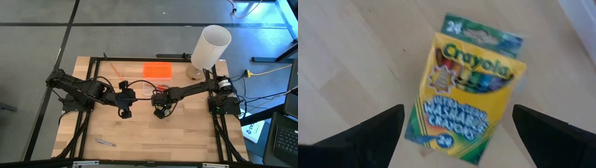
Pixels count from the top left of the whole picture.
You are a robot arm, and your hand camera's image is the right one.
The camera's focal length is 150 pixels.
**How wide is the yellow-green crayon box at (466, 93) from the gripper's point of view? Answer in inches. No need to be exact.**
3in

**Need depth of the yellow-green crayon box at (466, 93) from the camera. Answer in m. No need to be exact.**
0.12m

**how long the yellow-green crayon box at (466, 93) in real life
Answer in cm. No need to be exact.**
11cm

